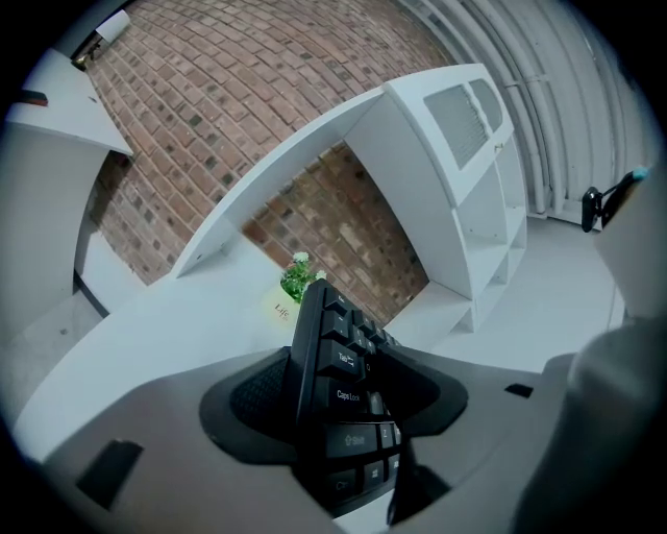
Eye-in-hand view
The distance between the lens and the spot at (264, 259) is 0.455m.
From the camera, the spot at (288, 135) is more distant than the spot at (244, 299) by 0.075m.
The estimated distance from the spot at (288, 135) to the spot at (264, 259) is 0.420m.
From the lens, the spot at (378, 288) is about 0.716m away.
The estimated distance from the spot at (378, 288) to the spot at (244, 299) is 0.565m.
